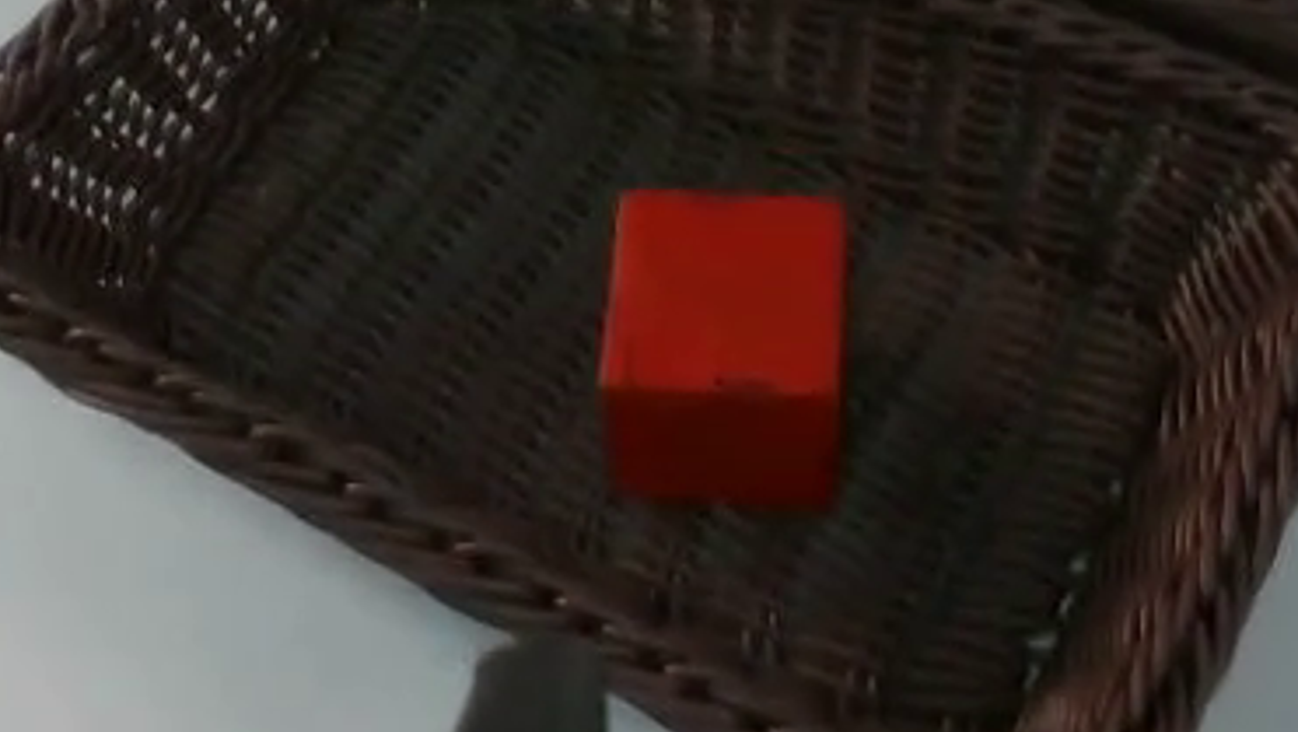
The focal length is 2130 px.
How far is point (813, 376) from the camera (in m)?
0.428
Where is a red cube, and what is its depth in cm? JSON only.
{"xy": [725, 348], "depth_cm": 43.4}
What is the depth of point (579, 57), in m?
0.547
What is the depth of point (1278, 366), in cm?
42.8
